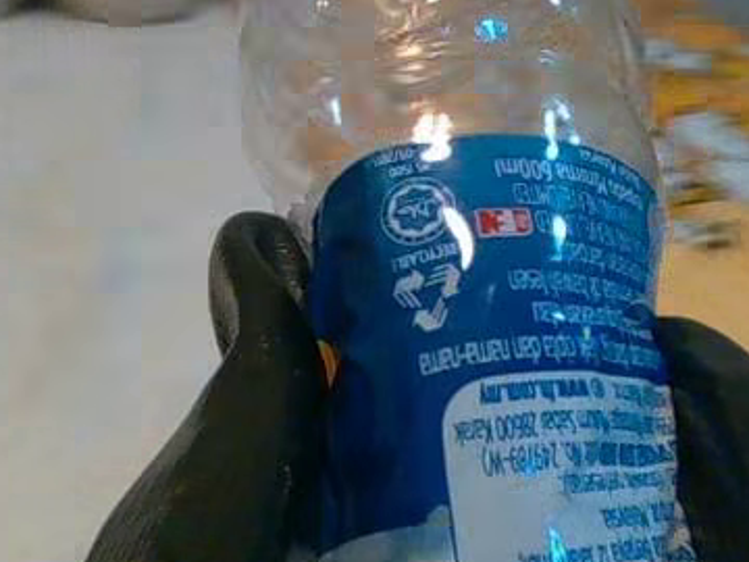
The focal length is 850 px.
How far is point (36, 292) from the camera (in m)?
0.510
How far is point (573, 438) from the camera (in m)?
0.073
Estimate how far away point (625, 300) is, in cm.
8.4
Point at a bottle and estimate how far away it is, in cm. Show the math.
Location: (446, 105)
Edges: (316, 272), (659, 239)
Apparent span = √((659 − 316)² + (272 − 239)²) = 345 px
Actual span ≈ 3.8 cm
Depth = focal length × actual span / apparent span = 850 × 3.8 / 345 = 9.4 cm
